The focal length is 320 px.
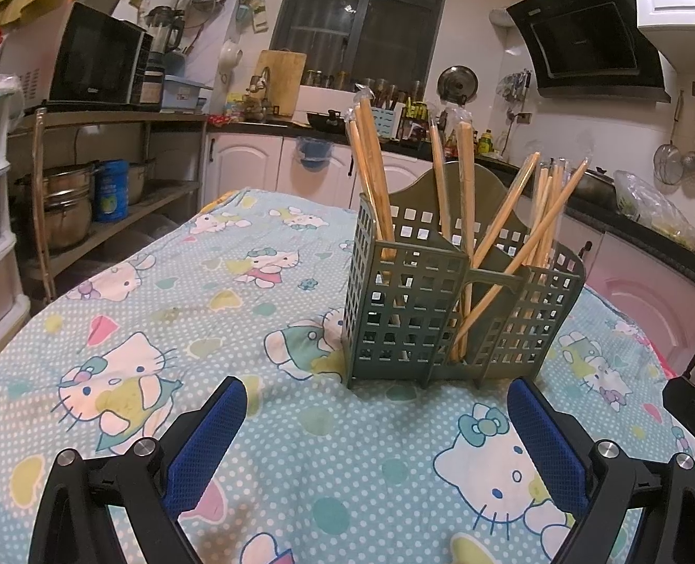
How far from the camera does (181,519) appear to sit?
107 millimetres

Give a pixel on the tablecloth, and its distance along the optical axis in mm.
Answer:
[130, 295], 263 mm

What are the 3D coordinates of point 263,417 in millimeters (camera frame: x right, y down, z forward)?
(-52, 82, 180)

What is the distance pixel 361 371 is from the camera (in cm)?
22.3

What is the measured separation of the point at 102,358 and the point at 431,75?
241.0 cm

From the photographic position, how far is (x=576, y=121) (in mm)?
1178

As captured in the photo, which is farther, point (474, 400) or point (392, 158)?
point (392, 158)

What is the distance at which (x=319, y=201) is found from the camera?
66.43 inches

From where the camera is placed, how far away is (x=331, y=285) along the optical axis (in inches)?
14.09

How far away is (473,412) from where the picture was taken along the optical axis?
208 mm

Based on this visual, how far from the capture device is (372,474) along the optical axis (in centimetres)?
15.6

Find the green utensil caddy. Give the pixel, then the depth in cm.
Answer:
[459,300], 22.0 cm

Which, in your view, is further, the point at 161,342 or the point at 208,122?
the point at 208,122

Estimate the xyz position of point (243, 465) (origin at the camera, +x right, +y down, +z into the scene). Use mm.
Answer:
(-58, 97, 146)

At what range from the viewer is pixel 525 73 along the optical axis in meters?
1.555

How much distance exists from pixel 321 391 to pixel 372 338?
0.165ft

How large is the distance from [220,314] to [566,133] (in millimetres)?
1782

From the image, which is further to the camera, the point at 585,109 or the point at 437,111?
the point at 437,111

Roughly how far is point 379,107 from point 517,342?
215.3 centimetres
